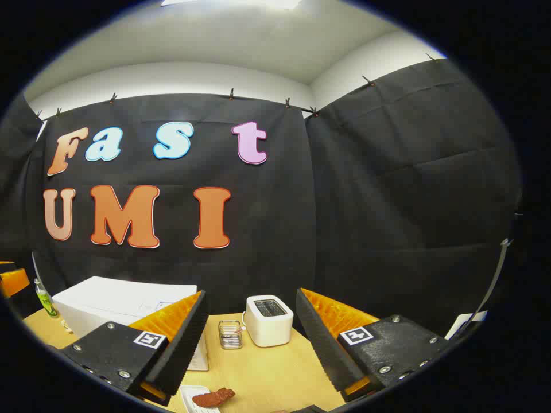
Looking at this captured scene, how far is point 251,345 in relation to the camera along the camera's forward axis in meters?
0.436

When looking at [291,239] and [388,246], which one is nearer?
[388,246]

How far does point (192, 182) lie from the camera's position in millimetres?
708

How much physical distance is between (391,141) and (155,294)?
1080 mm

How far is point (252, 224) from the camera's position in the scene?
2.660ft

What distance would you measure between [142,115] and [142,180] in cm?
39.7

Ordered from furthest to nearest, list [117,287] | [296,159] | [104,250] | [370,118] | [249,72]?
1. [249,72]
2. [296,159]
3. [370,118]
4. [104,250]
5. [117,287]

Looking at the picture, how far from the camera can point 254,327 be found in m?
0.456

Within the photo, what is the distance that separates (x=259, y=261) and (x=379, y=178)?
0.696 metres

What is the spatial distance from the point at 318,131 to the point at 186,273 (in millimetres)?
1156

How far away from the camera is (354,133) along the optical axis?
83.0cm

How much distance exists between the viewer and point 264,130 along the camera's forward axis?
91.9cm

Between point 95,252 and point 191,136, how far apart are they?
746 mm

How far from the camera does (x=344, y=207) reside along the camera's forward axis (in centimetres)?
86.9

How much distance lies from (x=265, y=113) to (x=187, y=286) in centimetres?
103.2

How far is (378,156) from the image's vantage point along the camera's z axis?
721 millimetres

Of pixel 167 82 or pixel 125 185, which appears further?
pixel 167 82

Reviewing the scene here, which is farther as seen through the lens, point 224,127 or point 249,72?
point 249,72

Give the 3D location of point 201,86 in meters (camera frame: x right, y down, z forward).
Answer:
(-0.484, -0.996, 0.969)

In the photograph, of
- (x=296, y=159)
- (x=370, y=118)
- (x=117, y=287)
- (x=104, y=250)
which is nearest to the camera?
(x=117, y=287)

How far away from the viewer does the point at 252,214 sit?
0.817 m

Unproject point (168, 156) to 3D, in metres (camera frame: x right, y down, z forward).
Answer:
(-0.454, -0.251, 0.666)

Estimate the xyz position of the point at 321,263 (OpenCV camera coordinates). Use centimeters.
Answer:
(25.4, 34.4, 92.5)
